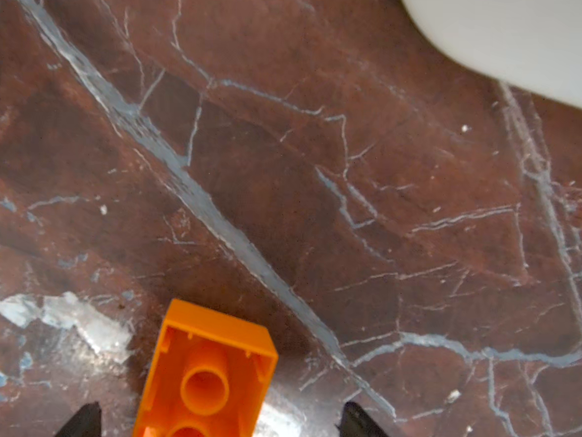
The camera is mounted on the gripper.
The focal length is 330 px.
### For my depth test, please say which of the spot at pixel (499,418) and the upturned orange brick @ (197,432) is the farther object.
spot at pixel (499,418)

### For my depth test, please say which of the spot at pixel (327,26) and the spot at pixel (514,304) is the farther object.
spot at pixel (514,304)

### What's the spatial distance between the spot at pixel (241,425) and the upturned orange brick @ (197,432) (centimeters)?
1.2

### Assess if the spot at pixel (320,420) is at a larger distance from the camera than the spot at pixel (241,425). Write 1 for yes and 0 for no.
1

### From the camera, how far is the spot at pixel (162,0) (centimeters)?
9.8

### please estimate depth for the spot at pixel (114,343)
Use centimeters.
10.0

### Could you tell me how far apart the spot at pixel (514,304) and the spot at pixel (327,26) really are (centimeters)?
10.6

